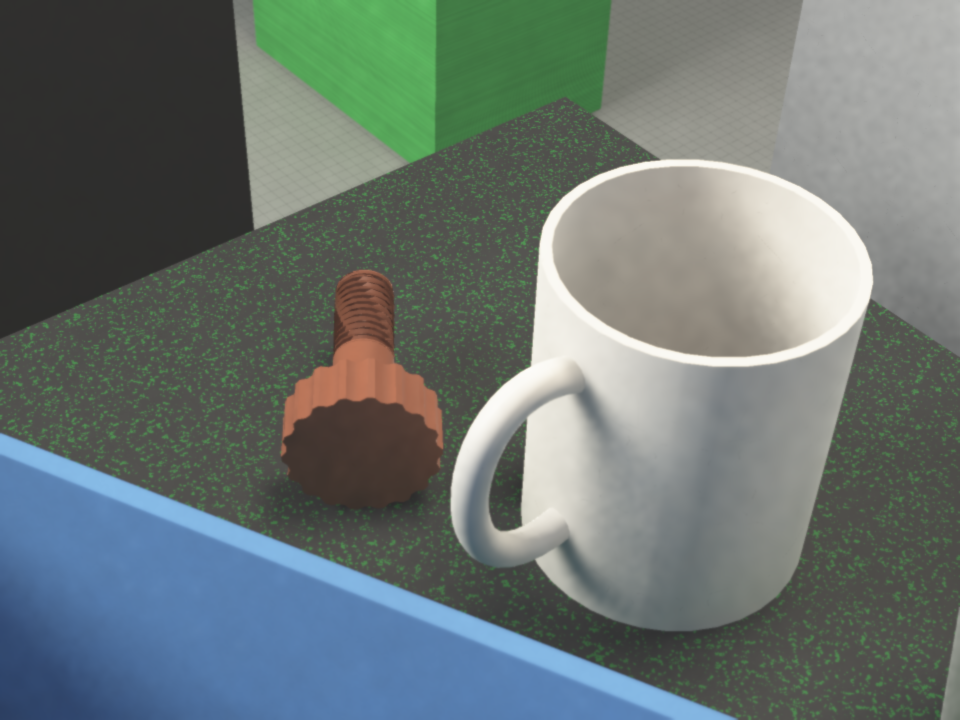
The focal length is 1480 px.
1. how much farther is the surface at <354, 559> compared to the mug seen at <663, 434>
6.8 cm
2. what is distance of the surface at <596, 613> to the camera
42.7 cm
3. How far is the surface at <673, 108> from me, looking through this camera?
205.7 cm
4. Farther one, the surface at <232, 621> or the surface at <709, 289>?
the surface at <709, 289>
5. Looking at this photo, what's the depth of the bolt seen at <362, 410>?
42.5 cm
6. What is the true 3D distance from the mug seen at <663, 434> to the bolt seen at <362, 410>?
9.6 cm
7. I want to know how far the surface at <518, 554> is from the camera.
40.5 cm
